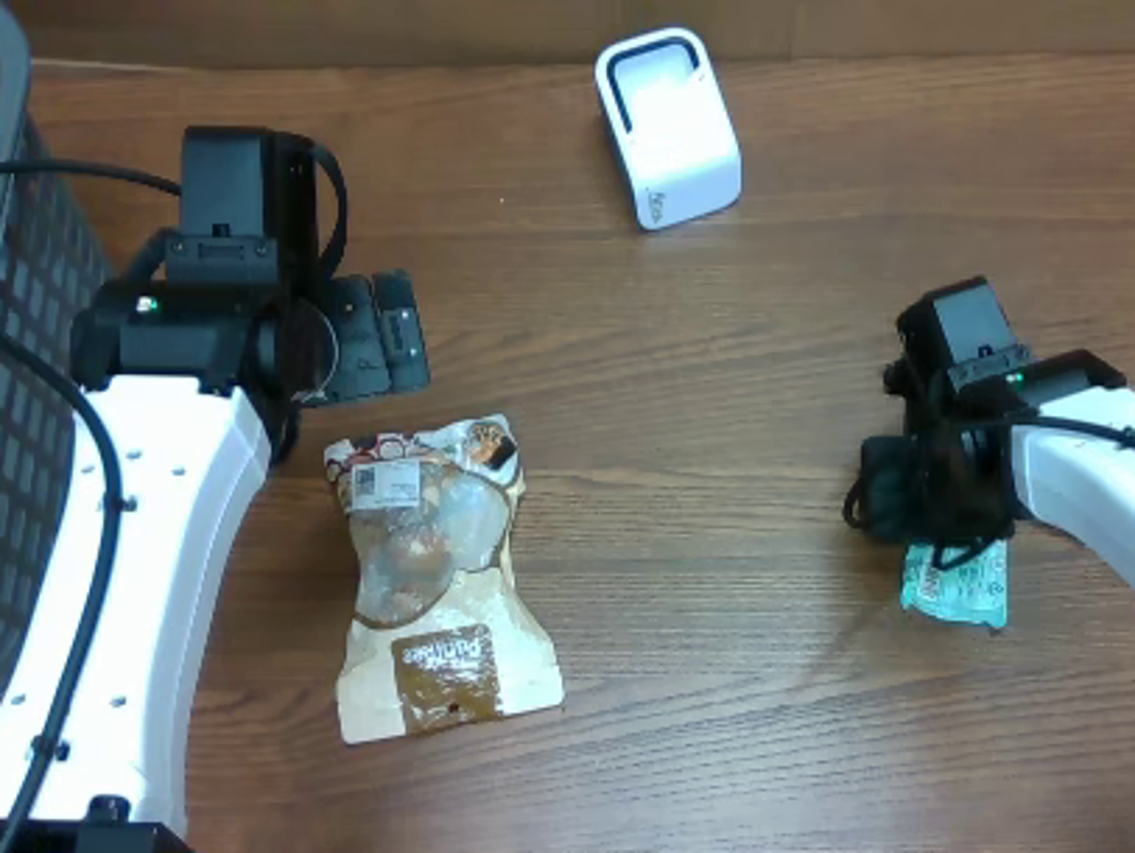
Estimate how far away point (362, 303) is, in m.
0.698
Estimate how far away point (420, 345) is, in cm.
72.4
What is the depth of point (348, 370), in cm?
70.1
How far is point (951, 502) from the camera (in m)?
0.773
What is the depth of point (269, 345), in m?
0.524
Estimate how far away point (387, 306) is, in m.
0.726
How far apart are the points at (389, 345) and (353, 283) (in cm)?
4.2
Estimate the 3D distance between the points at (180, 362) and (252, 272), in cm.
8.2
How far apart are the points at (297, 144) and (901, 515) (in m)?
0.429
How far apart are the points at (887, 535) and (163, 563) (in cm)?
47.8
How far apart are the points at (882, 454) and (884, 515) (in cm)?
4.1
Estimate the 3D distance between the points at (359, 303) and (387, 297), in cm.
3.0
